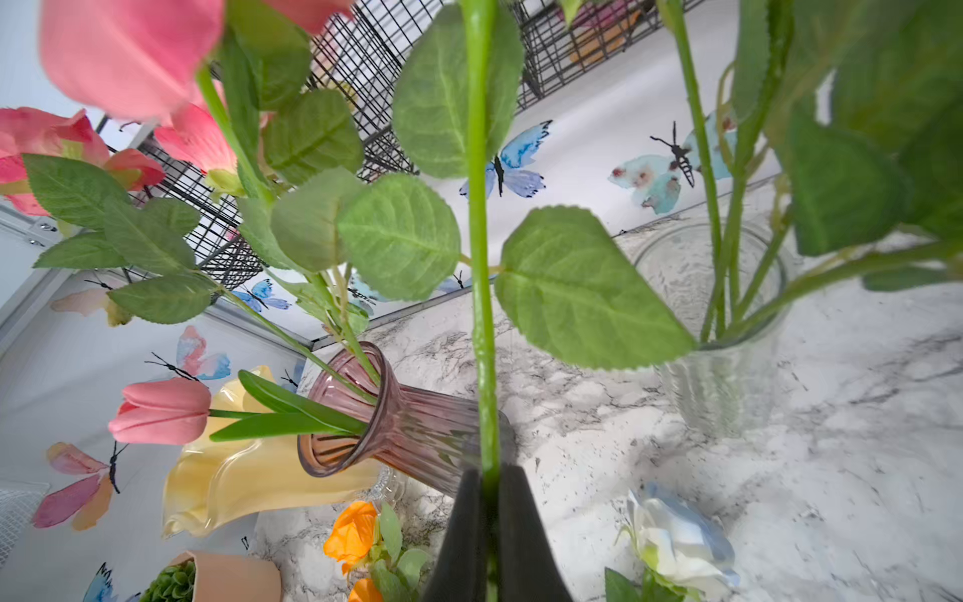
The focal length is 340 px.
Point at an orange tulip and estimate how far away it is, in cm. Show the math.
Position in the image: (349, 542)
Edge pixels: (337, 519), (369, 550)
Size in pixels = √((369 − 337)² + (550 − 519)²) = 45 px
True size ≈ 5.3 cm
Distance from the camera = focal length × true size ÷ size in pixels = 340 × 5.3 ÷ 45 = 40.0 cm
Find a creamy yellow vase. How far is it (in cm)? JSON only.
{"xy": [232, 479], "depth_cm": 28.9}
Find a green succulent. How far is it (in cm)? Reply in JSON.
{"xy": [172, 582], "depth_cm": 42.9}
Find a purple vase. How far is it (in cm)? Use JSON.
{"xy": [419, 435], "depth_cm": 28.2}
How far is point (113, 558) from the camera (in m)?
0.495
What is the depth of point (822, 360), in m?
0.289
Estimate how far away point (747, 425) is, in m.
0.273
